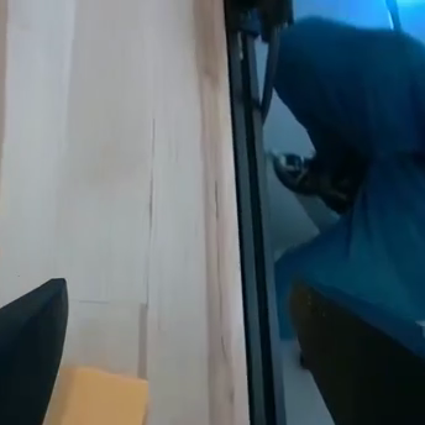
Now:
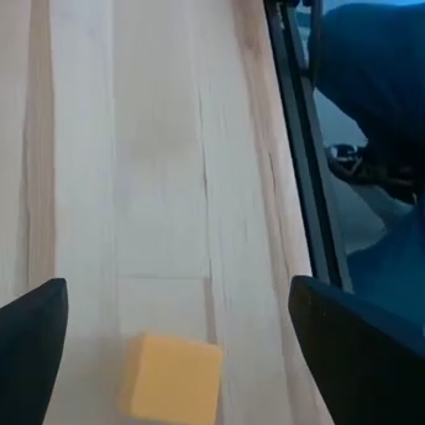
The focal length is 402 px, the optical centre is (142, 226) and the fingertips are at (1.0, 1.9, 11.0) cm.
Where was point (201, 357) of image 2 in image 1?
[129, 392]
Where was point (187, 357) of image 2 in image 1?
[115, 392]
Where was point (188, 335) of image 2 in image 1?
[119, 366]
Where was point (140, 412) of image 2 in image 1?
out of view
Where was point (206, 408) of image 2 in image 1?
out of view
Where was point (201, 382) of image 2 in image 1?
[127, 417]
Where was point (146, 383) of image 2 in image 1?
[73, 418]
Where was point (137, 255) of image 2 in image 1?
[77, 278]
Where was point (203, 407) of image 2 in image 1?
out of view
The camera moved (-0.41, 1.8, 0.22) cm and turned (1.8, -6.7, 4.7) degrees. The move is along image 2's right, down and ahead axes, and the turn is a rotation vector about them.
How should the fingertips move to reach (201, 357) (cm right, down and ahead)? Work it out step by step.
Match in image 1: (129, 392)
Lens distortion: small
Without the rotation = (129, 392) rotated by (-1.8, 6.7, -4.7) degrees = (191, 406)
Disparity in y = 406 − 357 = 49 px
Pixels from centre = 406 − 226 = 180 px
Depth = (focal length × move down − pixels from centre × move ahead) ÷ disparity = (402 × 1.8 − 180 × 0.22) ÷ 49 = (723.6 − 39.6) ÷ 49 = 684 ÷ 49 = 14.0 cm
Right of the camera = (x − centre x) × depth ÷ focal length = (201 − 142) × 14.0 ÷ 402 = 2.1 cm
Down from the camera = (y − centre y) × depth ÷ focal length = (357 − 226) × 14.0 ÷ 402 = 4.6 cm
Offset = (right, down, depth) − fingertips = (2.1, 4.6, 14.0) − (1.0, 1.9, 11.0) = (1.1, 2.7, 3.0) cm
Would the fingertips close on that exact spot? no
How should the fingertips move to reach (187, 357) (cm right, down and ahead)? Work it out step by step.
Match in image 1: (115, 392)
Lens distortion: small
Without the rotation = (115, 392) rotated by (-1.8, 6.7, -4.7) degrees = (176, 407)
Disparity in y = 407 − 357 = 50 px
Pixels from centre = 407 − 226 = 181 px
Depth = (focal length × move down − pixels from centre × move ahead) ÷ disparity = (402 × 1.8 − 181 × 0.22) ÷ 50 = (723.6 − 39.82) ÷ 50 = 683.78 ÷ 50 = 13.7 cm
Right of the camera = (x − centre x) × depth ÷ focal length = (187 − 142) × 13.7 ÷ 402 = 1.5 cm
Down from the camera = (y − centre y) × depth ÷ focal length = (357 − 226) × 13.7 ÷ 402 = 4.5 cm
Offset = (right, down, depth) − fingertips = (1.5, 4.5, 13.7) − (1.0, 1.9, 11.0) = (0.5, 2.6, 2.7) cm
Would the fingertips close on that exact spot? no
